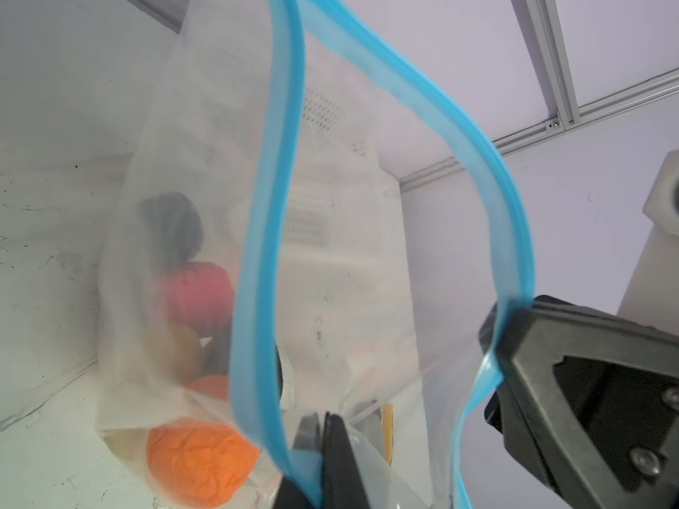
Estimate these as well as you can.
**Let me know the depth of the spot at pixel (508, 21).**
50.5 centimetres

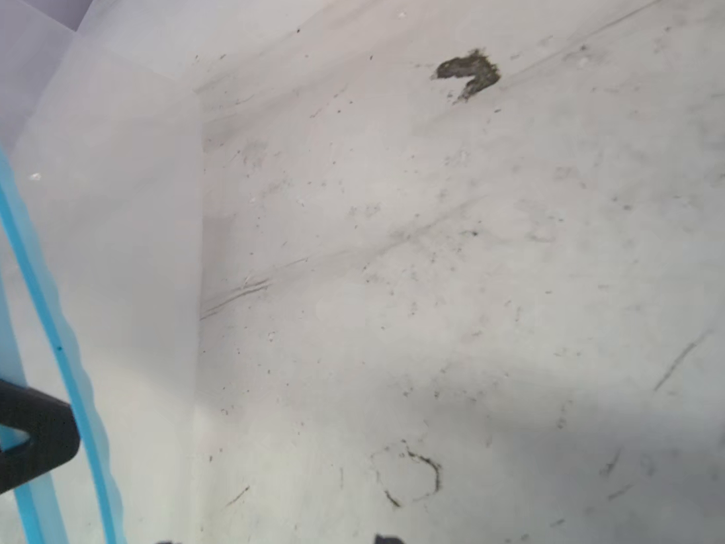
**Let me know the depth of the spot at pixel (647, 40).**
19.6 centimetres

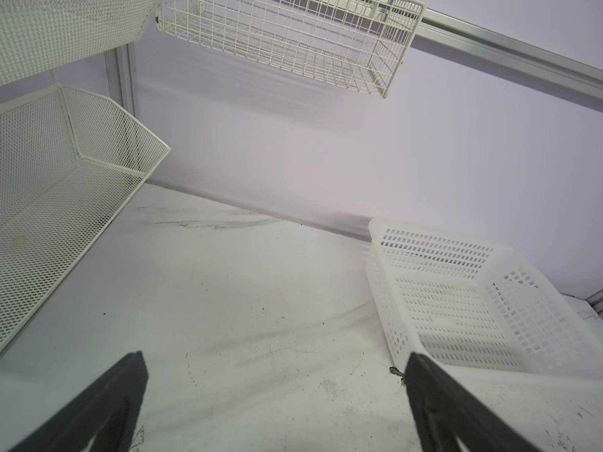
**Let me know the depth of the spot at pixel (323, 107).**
48.1 centimetres

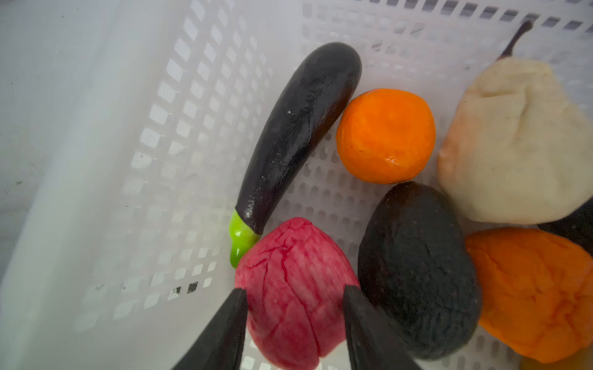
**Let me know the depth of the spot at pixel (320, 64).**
14.1 centimetres

